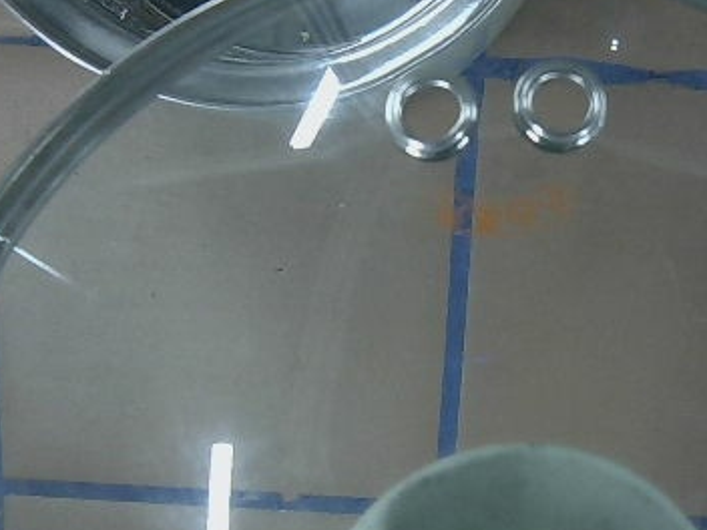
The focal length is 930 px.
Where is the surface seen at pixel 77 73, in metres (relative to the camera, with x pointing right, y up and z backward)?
(-0.135, 0.095, -0.485)

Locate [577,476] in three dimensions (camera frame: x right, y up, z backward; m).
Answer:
(0.038, -0.036, -0.154)

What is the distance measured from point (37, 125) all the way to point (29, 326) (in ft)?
0.338

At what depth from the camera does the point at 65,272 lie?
499 mm

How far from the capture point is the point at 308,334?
0.495 metres

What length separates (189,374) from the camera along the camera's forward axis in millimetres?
502

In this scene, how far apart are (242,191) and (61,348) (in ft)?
0.415

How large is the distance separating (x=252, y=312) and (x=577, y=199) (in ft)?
0.584

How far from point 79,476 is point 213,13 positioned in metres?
0.378

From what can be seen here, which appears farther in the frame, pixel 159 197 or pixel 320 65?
pixel 159 197

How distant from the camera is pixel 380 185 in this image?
0.479 m

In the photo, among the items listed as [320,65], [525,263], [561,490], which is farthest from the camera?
[525,263]

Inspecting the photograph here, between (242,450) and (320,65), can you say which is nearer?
(320,65)

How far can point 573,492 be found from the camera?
0.501 ft

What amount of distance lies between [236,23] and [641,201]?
1.070 ft

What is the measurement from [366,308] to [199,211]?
0.320ft

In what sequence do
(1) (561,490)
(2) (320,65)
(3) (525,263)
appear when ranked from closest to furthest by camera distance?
(1) (561,490), (2) (320,65), (3) (525,263)

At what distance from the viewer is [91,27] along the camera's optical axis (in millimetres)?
361

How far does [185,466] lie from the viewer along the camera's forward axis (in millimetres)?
508

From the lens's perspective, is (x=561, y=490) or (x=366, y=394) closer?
(x=561, y=490)

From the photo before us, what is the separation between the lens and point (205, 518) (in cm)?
50.1

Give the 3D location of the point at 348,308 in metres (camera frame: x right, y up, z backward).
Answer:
(-0.002, -0.023, -0.491)

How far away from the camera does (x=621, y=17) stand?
17.90 inches
